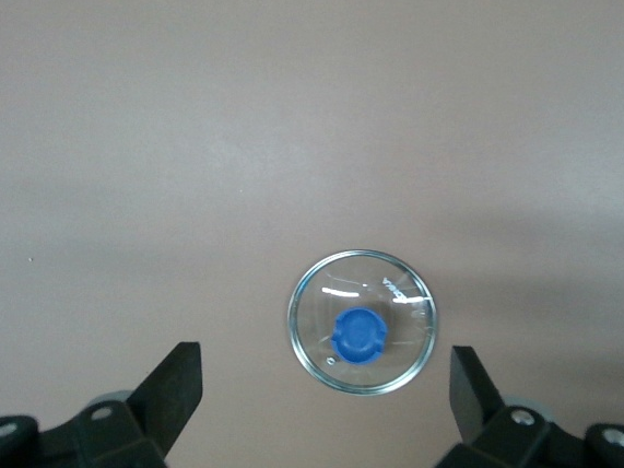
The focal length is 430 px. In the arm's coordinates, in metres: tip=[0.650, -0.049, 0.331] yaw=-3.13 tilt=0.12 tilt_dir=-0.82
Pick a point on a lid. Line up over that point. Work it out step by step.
Lid: pixel (360, 336)
Going straight down, the gripper lands at: (367, 263)
Offset right in the image ≈ -0.007 m
Offset up in the image ≈ -0.070 m
Image right, in the arm's axes = (cos(yaw), sin(yaw)) = (cos(-3.13), sin(-3.13)) = (-1.000, -0.012)
Image up, in the arm's axes = (-sin(yaw), cos(yaw)) = (0.012, -1.000)
Move = offset right × image right + offset up × image up = -0.007 × (-1.000, -0.012) + (-0.070) × (0.012, -1.000) = (0.006, 0.070) m
Target = tip + move = (0.650, -0.049) + (0.006, 0.070) = (0.656, 0.021) m
Length of the move = √(0.006² + 0.070²) = 0.070 m
Already lined up (within 0.02 m)? 0.070 ≥ 0.02, so no
